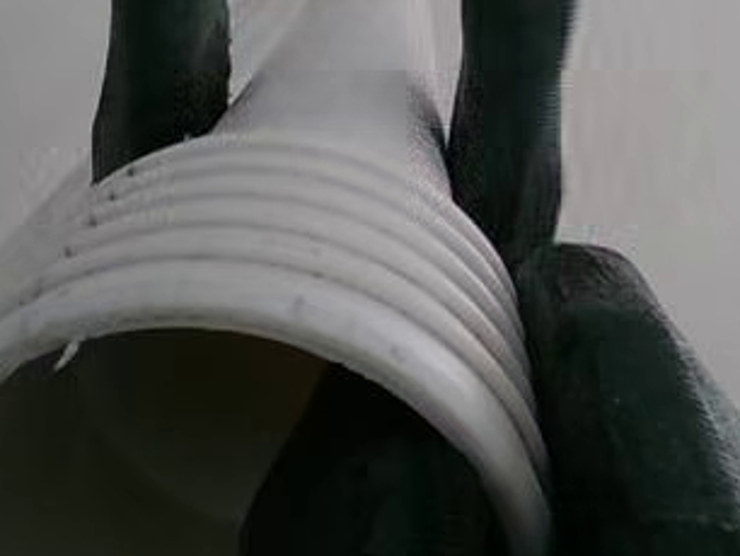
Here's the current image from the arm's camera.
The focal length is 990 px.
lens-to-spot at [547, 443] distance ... 0.067 metres
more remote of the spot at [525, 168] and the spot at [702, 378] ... the spot at [525, 168]
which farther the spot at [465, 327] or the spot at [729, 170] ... the spot at [729, 170]
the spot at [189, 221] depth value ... 0.067 metres
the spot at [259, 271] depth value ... 0.062 metres
